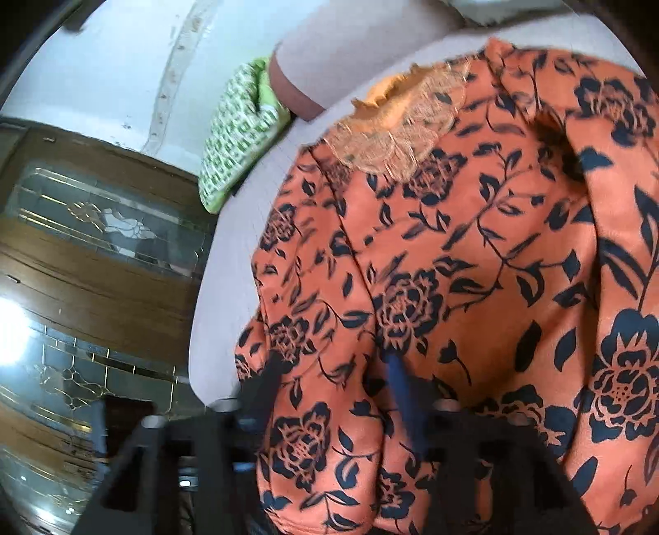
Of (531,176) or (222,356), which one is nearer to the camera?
(531,176)

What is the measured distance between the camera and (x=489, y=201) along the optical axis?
0.144 m

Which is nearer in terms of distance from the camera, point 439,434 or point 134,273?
point 439,434

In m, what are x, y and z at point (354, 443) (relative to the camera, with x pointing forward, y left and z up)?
(0.162, -0.016, -0.111)

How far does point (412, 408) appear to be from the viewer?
0.077 meters

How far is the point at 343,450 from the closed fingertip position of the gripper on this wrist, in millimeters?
92

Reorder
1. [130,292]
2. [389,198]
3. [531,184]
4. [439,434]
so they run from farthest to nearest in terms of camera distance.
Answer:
[130,292]
[389,198]
[531,184]
[439,434]

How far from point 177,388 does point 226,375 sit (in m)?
0.948

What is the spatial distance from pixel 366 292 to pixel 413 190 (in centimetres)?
10.2

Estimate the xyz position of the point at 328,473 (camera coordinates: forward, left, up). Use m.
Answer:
(0.168, 0.003, -0.148)

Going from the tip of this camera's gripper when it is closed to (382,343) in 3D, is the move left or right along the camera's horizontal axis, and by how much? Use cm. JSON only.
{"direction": "right", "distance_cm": 3.6}

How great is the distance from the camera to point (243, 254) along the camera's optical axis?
52.2 centimetres

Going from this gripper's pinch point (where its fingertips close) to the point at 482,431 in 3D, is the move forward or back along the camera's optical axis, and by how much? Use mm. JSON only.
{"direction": "back", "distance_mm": 70}

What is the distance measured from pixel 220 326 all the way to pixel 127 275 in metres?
0.889

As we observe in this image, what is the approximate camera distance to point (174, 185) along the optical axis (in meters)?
1.111

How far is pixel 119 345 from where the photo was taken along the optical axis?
2.857 ft

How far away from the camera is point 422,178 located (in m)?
0.205

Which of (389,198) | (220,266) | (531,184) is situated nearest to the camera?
(531,184)

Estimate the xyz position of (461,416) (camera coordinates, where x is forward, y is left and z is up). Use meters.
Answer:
(0.067, -0.041, -0.040)

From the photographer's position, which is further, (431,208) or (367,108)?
(367,108)

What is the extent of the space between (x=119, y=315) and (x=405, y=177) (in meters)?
1.284

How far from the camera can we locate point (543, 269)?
0.099 meters

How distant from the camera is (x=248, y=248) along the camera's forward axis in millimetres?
502

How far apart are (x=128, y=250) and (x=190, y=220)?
0.382 metres

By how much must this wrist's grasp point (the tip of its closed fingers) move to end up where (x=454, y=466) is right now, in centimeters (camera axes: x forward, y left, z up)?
(-8.2, -3.0, -0.8)

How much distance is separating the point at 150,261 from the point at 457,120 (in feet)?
4.373

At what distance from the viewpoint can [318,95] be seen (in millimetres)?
481
